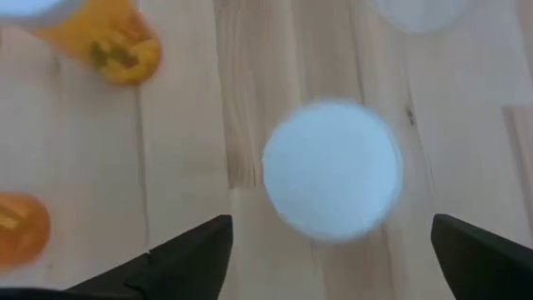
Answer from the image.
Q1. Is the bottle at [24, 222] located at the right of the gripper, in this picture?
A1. no

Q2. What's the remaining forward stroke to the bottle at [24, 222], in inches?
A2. roughly 1.4 inches

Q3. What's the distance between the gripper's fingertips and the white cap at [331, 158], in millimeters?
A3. roughly 25 millimeters

